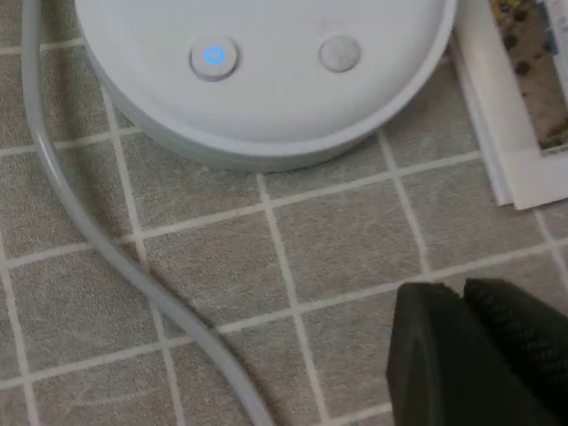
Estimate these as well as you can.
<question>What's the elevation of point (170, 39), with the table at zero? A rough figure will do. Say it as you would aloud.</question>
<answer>three centimetres</answer>
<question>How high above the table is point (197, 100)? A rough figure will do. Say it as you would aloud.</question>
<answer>three centimetres</answer>
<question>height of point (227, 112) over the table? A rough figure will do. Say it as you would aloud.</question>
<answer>three centimetres</answer>
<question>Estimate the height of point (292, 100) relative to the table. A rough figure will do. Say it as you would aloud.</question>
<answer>three centimetres</answer>
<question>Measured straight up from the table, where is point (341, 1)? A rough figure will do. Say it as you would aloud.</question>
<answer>three centimetres</answer>
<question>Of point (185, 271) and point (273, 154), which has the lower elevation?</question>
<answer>point (185, 271)</answer>
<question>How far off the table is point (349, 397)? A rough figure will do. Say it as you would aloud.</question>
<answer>zero centimetres</answer>
